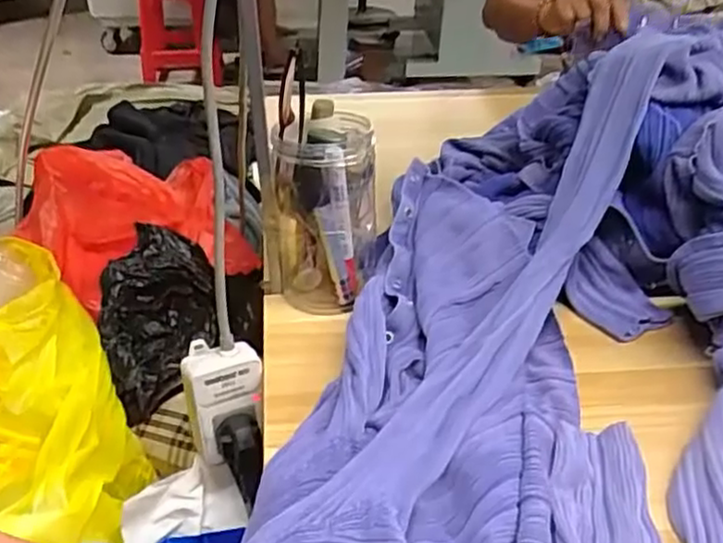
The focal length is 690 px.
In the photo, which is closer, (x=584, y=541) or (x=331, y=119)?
(x=584, y=541)

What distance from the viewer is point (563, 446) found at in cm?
46.2

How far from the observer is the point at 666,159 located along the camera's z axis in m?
0.573

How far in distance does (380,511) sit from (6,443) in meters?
0.372

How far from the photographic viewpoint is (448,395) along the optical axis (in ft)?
1.524

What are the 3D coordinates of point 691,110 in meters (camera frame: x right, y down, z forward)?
(0.262, -0.128, 0.586)

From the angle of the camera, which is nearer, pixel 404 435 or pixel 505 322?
pixel 404 435

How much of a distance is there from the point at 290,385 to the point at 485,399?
14.7 cm

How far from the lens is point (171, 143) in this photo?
1.150m

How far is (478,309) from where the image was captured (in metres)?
0.568

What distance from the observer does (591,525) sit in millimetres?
417

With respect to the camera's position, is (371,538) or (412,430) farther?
(412,430)

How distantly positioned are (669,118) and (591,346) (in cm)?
19.2

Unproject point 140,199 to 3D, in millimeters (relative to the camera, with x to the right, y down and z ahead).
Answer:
(-264, -85, 804)

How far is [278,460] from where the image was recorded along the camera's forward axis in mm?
425

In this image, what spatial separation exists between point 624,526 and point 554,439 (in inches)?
2.65

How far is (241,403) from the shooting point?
1.769 feet

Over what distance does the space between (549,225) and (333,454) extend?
0.293m

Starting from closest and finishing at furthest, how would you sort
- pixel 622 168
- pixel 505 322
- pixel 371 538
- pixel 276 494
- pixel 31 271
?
pixel 371 538 → pixel 276 494 → pixel 505 322 → pixel 622 168 → pixel 31 271

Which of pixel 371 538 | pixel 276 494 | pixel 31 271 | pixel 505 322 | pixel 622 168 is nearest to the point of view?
pixel 371 538

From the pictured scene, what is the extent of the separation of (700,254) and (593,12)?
0.520 meters

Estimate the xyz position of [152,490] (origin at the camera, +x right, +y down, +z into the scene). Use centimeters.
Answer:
(-16.9, 17.7, 54.1)

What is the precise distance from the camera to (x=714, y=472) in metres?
0.448
